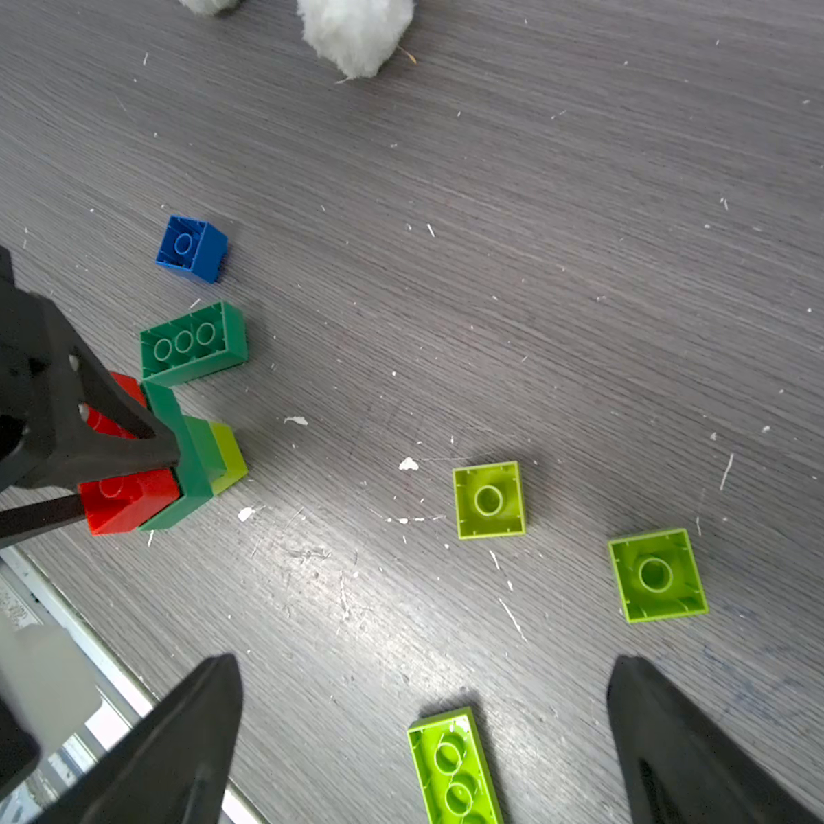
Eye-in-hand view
Ignore everything else; how wide is the blue brick @ 193,244 in mm?
41 mm
Could you figure out which of the lime oblong brick @ 445,748 and the blue brick @ 193,244 is farther away?
The blue brick
what's the real distance the blue brick @ 193,244 to the lime square brick @ 660,590
(in mm)
321 mm
